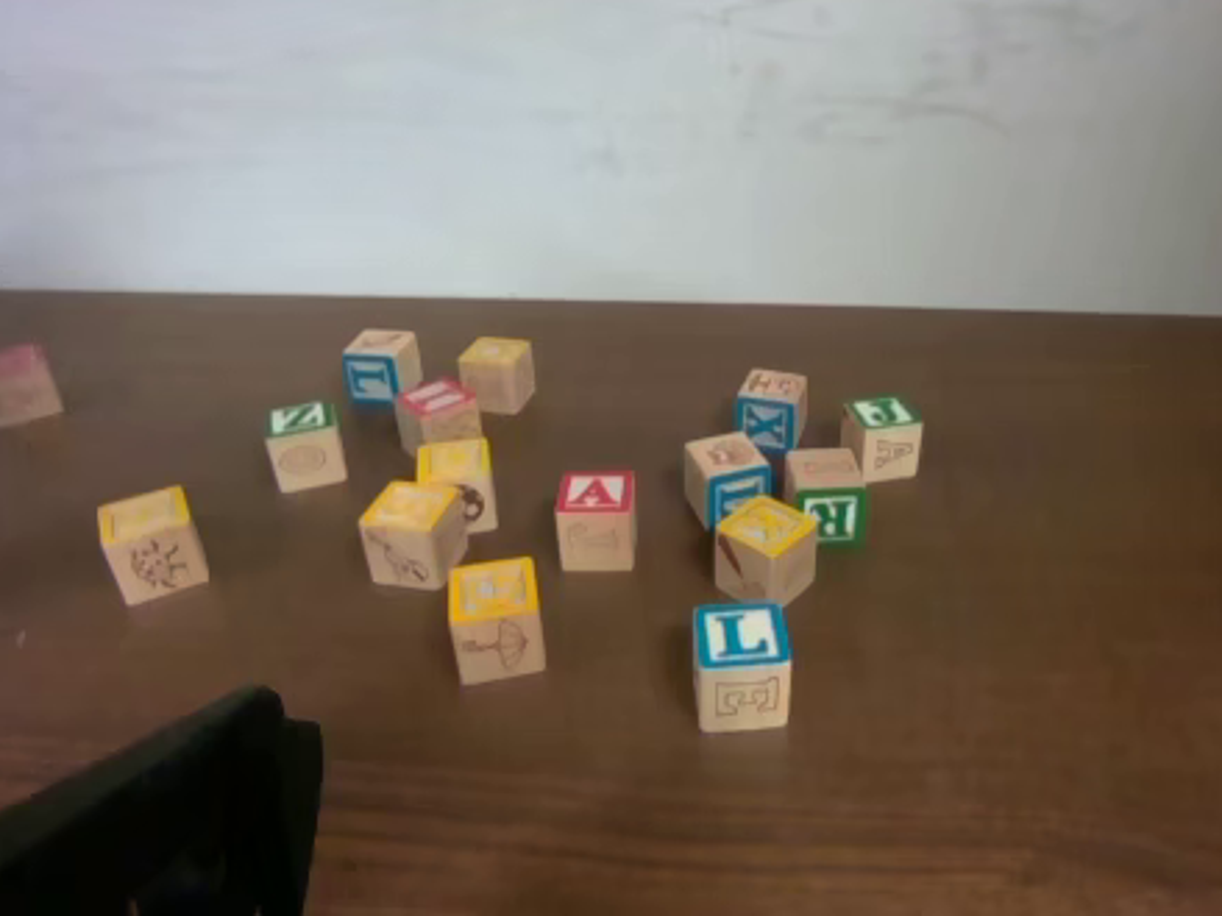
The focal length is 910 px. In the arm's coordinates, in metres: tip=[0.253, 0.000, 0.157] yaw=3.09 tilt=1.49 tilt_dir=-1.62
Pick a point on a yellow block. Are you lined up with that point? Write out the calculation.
Yellow block: pixel (494, 591)
Spot straight below the gripper: below the image
Gap right in the image ≈ -0.087 m
Gap up in the image ≈ 0.183 m
Image right, in the arm's axes = (cos(yaw), sin(yaw)) = (cos(3.09), sin(3.09)) = (-0.999, 0.052)
Image up, in the arm's axes = (-sin(yaw), cos(yaw)) = (-0.052, -0.999)
Move = gap right * image right + gap up * image up = -0.087 * (-0.999, 0.052) + 0.183 * (-0.052, -0.999) = (0.077, -0.187) m
Target = tip + move = (0.253, 0.000) + (0.077, -0.187) = (0.330, -0.187) m
Distance to move = sqrt(0.077^2 + (-0.187)^2) = 0.202 m
Lined up (within 0.02 m)? 0.202 >= 0.02, so no
